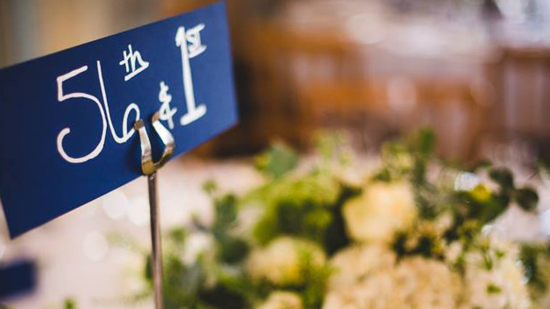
What's the camera's distance to pixel column 142, row 169?
1. 7.1 centimetres
2. 32.2 centimetres
3. 15.1 centimetres
4. 68.4 centimetres
Answer:
4
From the camera, how far is the white flower near column 495, row 295?
1. 75.1 centimetres
2. 464.0 centimetres
3. 252.8 centimetres
4. 137.8 centimetres
Answer:
1
How far do you reckon pixel column 15, row 185 is from pixel column 117, row 46?
1. 38.7 centimetres
2. 20.5 centimetres
3. 72.8 centimetres
4. 10.9 centimetres
Answer:
4
How far into the scene is the metal card holder clip near column 147, row 147, counting from the camera?
1. 68.0 centimetres
2. 45.6 centimetres
3. 151.5 centimetres
4. 101.5 centimetres
Answer:
1
In this picture, how far from the camera is pixel column 121, row 63?
1. 66.4 centimetres
2. 34.4 centimetres
Answer:
1
Say the depth of pixel column 117, row 46.
1. 136.0 centimetres
2. 582.5 centimetres
3. 65.7 centimetres
4. 281.5 centimetres
Answer:
3
distance camera pixel column 15, row 185
1. 228.9 centimetres
2. 148.6 centimetres
3. 96.4 centimetres
4. 62.6 centimetres
Answer:
4
